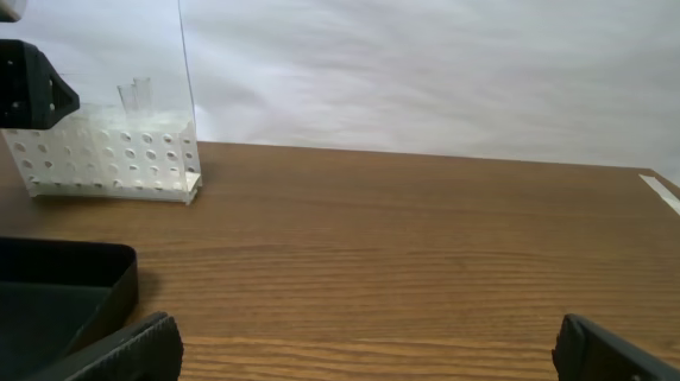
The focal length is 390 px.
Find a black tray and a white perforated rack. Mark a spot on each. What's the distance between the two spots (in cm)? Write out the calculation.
Black tray: at (63, 289), depth ≈ 33.2 cm
White perforated rack: at (102, 158), depth ≈ 42.1 cm
Gap across the image ≈ 12.9 cm
Depth gap = 42.1 - 33.2 = 8.9 cm
Total distance = √(gap across the image² + depth gap²) = √(12.9² + 8.9²) = 15.7 cm
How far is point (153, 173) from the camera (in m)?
0.434
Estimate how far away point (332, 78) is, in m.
0.575
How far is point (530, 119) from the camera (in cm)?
63.0
